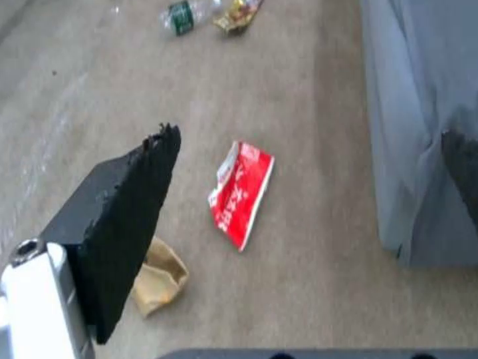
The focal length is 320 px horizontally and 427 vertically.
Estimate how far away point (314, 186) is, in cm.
65.3
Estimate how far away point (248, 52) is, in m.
0.882
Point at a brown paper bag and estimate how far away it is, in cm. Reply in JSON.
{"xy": [160, 280], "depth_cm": 52.3}
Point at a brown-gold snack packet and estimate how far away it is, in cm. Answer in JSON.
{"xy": [240, 12], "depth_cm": 96.4}
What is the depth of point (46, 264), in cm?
6.1
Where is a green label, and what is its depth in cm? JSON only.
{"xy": [180, 12], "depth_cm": 90.0}
